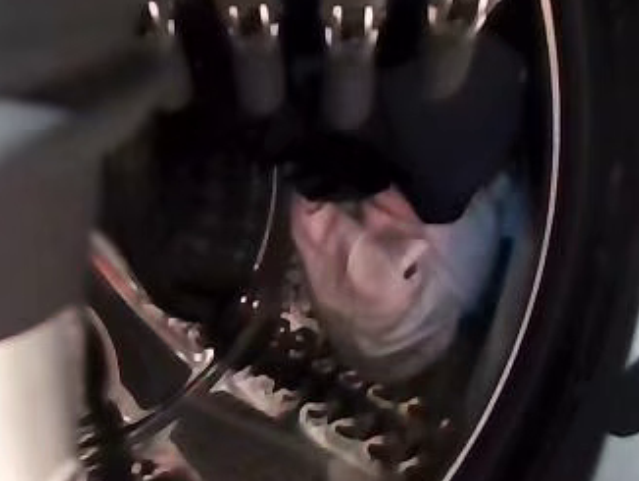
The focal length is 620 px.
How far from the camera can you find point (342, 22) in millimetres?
142

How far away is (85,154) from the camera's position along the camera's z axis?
0.07 metres

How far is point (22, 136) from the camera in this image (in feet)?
0.21

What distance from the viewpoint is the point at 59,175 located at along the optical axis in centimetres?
6.9

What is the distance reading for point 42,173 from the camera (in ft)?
0.22

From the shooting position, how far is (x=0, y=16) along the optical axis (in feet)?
0.18

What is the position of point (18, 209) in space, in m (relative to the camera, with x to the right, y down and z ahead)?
(-0.034, -0.004, 0.068)

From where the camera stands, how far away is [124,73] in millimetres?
69

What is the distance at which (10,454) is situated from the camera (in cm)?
8.7

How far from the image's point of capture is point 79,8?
2.37 inches
